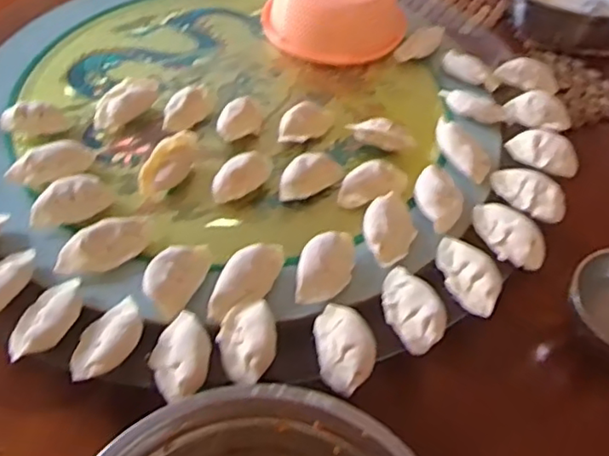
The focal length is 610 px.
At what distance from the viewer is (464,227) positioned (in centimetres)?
55.8

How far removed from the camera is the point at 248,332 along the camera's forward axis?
446 millimetres

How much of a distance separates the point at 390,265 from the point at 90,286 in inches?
9.69

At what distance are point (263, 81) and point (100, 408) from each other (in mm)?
376

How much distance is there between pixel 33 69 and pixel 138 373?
40.0cm

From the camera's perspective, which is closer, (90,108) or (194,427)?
(194,427)

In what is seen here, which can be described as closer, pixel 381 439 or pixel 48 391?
pixel 381 439

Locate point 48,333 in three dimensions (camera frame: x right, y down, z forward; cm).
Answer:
(-18.6, 7.6, 44.2)

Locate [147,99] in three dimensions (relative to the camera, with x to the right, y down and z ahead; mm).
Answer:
(-159, -131, 618)

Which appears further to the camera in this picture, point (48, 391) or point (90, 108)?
point (90, 108)

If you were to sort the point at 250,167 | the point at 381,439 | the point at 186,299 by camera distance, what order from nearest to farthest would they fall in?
the point at 381,439
the point at 186,299
the point at 250,167

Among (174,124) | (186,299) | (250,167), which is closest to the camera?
(186,299)

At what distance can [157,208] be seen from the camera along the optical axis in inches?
21.51

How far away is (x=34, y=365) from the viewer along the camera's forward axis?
19.29 inches

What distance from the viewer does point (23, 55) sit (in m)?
0.669

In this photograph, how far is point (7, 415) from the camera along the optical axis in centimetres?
45.9

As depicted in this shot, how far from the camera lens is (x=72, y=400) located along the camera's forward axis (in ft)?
1.621

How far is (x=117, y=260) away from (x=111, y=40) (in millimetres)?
330

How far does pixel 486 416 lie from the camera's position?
51.0 centimetres

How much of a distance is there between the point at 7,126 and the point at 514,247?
1.597ft

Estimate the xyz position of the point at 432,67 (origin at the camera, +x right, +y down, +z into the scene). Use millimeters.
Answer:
(149, -187, 710)

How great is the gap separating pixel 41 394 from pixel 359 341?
256mm

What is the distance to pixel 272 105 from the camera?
0.641 meters
